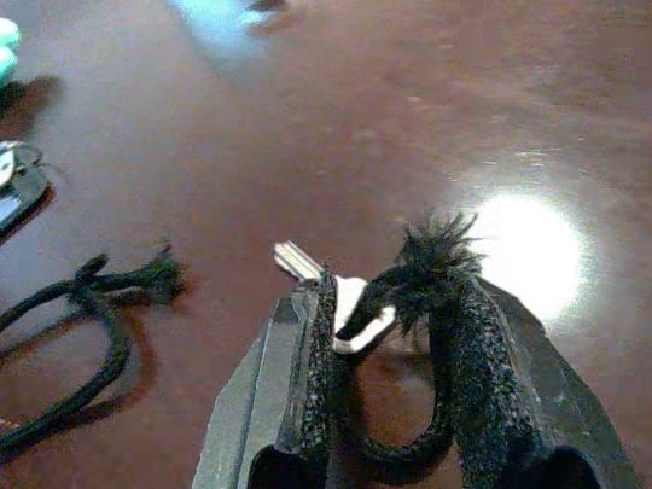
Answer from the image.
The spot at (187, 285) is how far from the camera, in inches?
about 6.6 in

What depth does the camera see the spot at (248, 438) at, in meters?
about 0.065 m

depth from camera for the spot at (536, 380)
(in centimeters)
about 7.0 cm

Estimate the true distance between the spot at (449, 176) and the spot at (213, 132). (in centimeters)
about 11.3 cm

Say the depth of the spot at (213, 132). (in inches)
about 8.6 in

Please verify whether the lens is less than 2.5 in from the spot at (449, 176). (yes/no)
no

